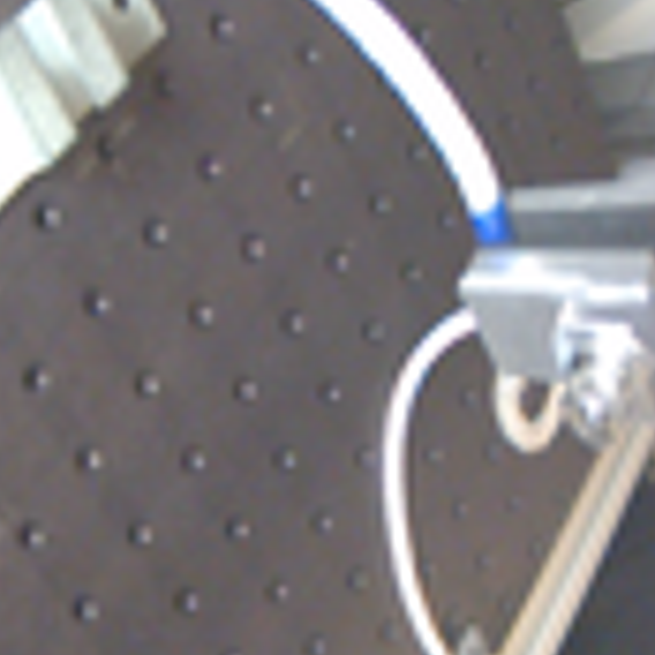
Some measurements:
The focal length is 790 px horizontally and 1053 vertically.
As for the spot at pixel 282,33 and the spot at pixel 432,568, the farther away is the spot at pixel 432,568.
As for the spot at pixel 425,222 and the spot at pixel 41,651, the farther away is the spot at pixel 425,222.
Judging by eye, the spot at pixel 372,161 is 28.8 centimeters from the camera.
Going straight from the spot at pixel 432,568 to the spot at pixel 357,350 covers 8.0 centimeters.
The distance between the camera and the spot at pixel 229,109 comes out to 25.3 centimeters.
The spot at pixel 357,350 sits 28.8 centimeters from the camera.
